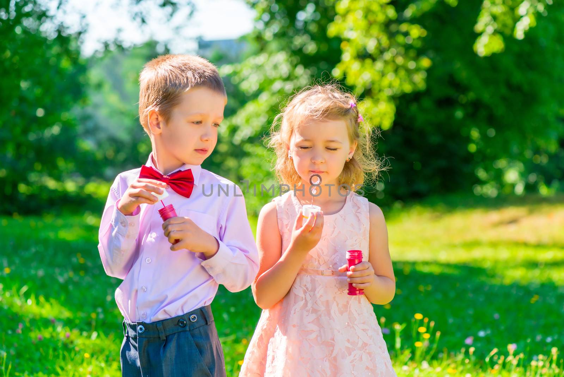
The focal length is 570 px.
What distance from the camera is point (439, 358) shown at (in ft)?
14.5

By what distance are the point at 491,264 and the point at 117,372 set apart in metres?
7.30

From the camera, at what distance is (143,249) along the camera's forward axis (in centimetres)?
235

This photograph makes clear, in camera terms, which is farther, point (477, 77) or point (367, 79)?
point (477, 77)

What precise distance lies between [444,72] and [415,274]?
7.54 metres

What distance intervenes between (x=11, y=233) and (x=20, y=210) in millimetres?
10349

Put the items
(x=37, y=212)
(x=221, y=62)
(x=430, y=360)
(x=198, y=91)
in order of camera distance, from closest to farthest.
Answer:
1. (x=198, y=91)
2. (x=430, y=360)
3. (x=37, y=212)
4. (x=221, y=62)

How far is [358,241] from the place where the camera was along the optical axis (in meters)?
2.65

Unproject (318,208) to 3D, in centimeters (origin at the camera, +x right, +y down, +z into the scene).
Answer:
(16, 9, 245)

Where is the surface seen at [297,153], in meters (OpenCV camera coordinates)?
(0.07, -0.16, 2.62)

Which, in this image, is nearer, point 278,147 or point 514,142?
point 278,147

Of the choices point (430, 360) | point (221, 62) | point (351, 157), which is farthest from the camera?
point (221, 62)

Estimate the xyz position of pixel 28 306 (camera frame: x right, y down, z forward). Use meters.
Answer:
(-2.12, 0.99, 4.71)

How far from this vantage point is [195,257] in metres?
2.36

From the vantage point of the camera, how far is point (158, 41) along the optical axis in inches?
395

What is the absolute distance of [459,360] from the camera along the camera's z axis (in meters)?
4.26

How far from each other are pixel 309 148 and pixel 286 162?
260 mm

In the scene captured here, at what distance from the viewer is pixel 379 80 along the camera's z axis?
375 inches

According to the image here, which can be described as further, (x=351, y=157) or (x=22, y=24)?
(x=22, y=24)

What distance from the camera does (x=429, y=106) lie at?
593 inches

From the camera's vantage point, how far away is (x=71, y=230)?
10633mm

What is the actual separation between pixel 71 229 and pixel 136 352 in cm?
927

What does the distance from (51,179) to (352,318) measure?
21784 mm
